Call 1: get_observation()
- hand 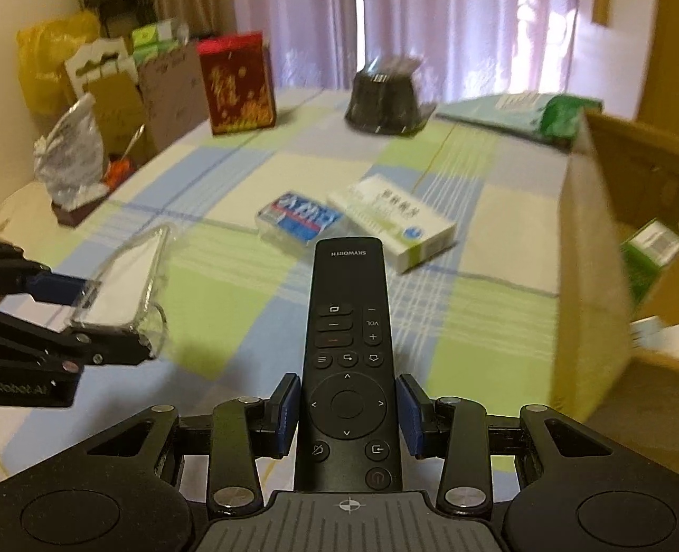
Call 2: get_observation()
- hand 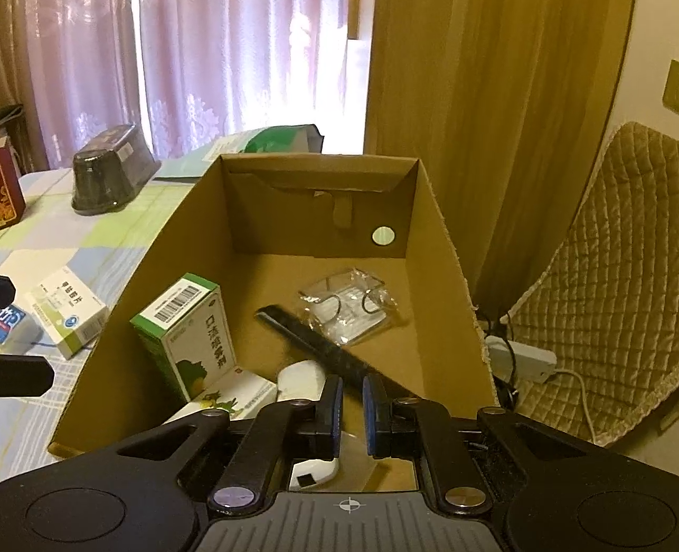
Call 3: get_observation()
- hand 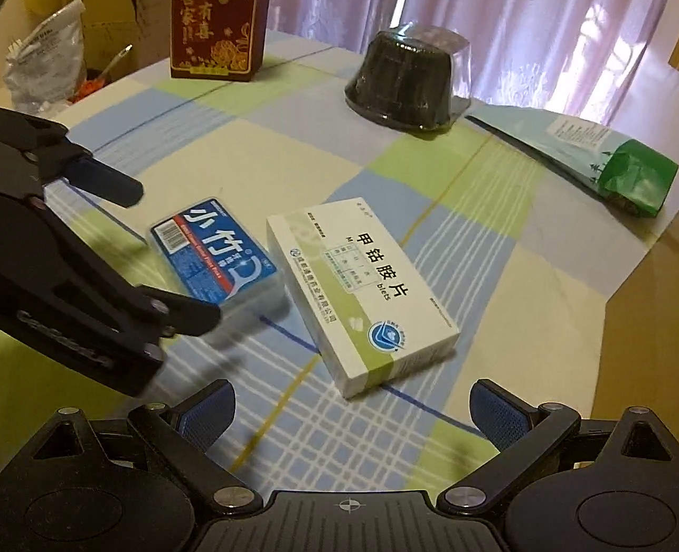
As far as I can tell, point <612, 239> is 33.6 centimeters from the camera.
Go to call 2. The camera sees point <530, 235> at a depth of 82.3 centimeters.
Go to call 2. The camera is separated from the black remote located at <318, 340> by 33.9 centimeters.
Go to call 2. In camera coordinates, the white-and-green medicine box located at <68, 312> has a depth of 34.5 centimeters.
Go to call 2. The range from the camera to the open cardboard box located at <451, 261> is 25.4 centimeters.
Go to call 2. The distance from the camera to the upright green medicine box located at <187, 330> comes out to 22.7 centimeters.
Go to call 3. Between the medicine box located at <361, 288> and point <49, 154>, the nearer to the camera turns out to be point <49, 154>.
